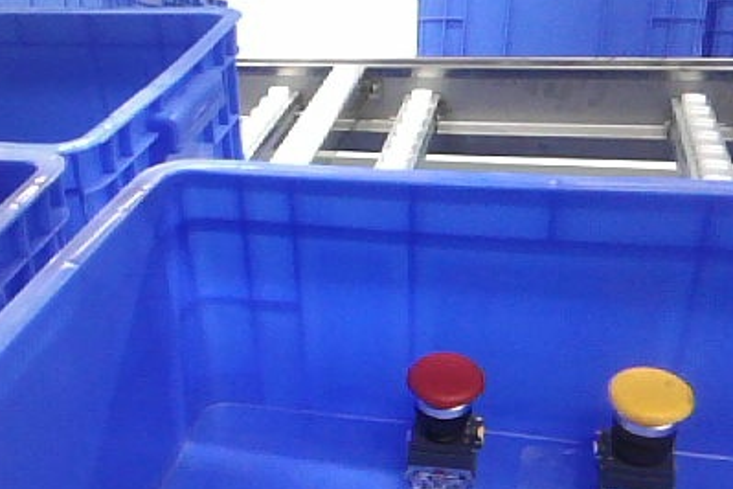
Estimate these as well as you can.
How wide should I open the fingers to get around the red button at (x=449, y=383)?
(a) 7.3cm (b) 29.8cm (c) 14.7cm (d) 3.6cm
(d)
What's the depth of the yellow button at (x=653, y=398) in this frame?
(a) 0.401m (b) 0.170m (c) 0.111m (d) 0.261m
(a)
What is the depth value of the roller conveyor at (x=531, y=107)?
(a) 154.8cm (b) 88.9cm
(b)
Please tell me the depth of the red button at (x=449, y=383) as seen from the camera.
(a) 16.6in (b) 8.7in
(a)
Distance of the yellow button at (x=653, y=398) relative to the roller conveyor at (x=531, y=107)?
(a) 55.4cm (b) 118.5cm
(a)
